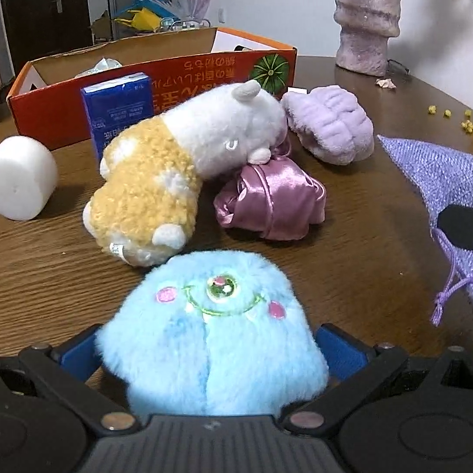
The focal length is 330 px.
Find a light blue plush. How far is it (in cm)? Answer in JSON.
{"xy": [238, 363], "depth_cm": 11.0}
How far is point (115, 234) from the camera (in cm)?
15.2
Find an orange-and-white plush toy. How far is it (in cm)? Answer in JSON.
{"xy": [141, 216], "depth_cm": 14.9}
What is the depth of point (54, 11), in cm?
308.9
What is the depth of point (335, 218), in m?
0.219
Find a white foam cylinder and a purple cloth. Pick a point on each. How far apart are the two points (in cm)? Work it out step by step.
White foam cylinder: at (16, 179), depth ≈ 19.1 cm
Purple cloth: at (274, 199), depth ≈ 17.2 cm
Offset in the image plane ≈ 17.0 cm
Depth offset = 19.1 − 17.2 = 1.9 cm
Total distance = √(offset in the image plane² + depth offset²) = √(17.0² + 1.9²) = 17.1 cm
